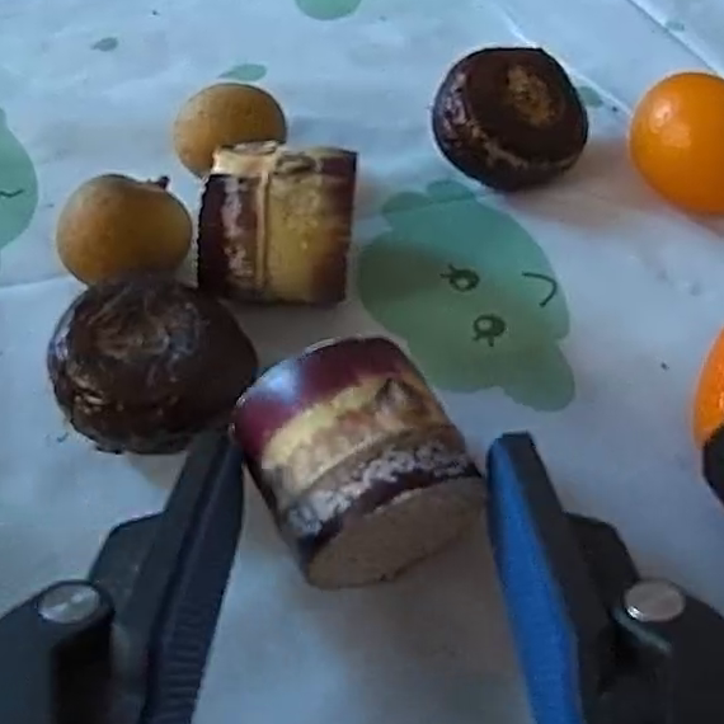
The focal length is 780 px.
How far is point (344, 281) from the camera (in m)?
0.154
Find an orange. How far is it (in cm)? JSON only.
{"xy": [704, 151], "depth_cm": 17.6}
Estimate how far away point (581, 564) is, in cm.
8.4
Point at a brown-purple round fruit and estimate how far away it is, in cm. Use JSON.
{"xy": [507, 111], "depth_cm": 18.2}
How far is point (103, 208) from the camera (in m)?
0.151
